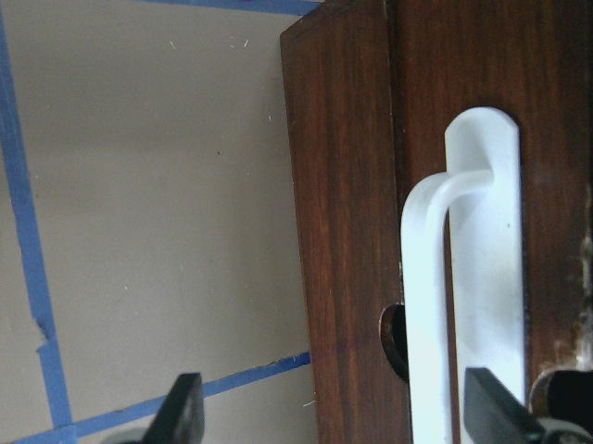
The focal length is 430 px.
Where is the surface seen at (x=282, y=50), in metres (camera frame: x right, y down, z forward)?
(-0.013, -0.111, 0.280)

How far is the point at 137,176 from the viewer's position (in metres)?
0.25

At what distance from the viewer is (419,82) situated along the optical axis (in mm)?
177

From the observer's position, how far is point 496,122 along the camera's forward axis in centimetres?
14.5

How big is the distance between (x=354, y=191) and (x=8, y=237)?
18.2 cm

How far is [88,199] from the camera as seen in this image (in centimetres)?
23.8

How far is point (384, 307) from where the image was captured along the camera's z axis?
0.715 feet

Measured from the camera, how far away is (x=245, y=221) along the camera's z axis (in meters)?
0.28

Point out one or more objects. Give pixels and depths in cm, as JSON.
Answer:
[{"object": "drawer", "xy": [342, 185], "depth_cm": 23.4}]

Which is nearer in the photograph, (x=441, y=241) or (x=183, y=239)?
(x=441, y=241)

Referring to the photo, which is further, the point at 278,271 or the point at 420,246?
the point at 278,271

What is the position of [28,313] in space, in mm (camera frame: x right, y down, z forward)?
(-148, 51, 230)

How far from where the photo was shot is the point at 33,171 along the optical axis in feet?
0.74

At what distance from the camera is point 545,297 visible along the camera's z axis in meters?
0.14

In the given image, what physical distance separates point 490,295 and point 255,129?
7.11 inches

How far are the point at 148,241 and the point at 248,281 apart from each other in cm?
7.0

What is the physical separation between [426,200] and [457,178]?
0.01m

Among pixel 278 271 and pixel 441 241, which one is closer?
pixel 441 241
